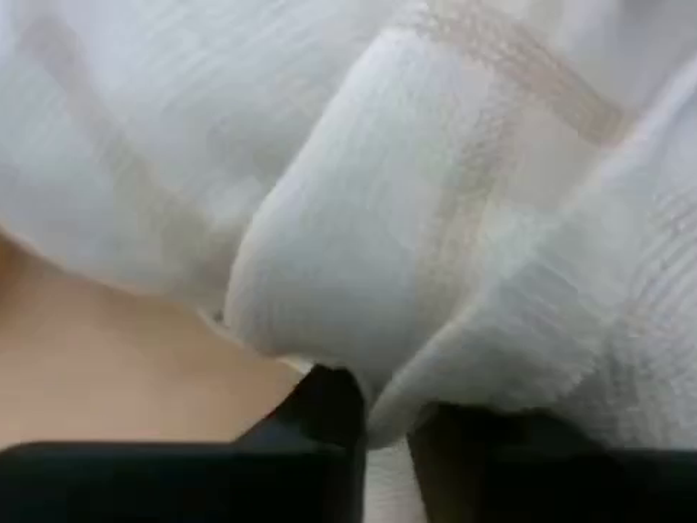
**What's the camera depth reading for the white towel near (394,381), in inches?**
3.2 inches

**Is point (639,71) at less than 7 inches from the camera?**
yes

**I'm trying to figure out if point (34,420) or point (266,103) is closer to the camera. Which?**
point (266,103)

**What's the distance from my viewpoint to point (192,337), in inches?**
5.7 inches

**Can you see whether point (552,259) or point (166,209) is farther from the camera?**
point (166,209)

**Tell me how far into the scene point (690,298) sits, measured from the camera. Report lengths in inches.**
3.0 inches

